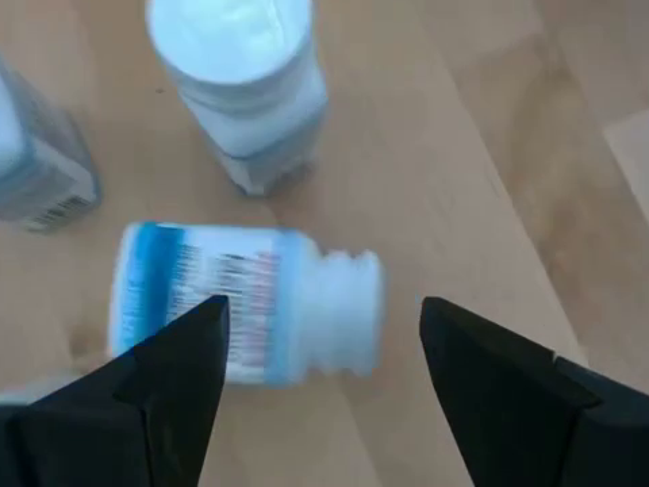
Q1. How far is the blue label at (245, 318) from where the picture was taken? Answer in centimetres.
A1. 12.5 centimetres.

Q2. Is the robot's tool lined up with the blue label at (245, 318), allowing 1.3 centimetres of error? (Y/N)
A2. N.

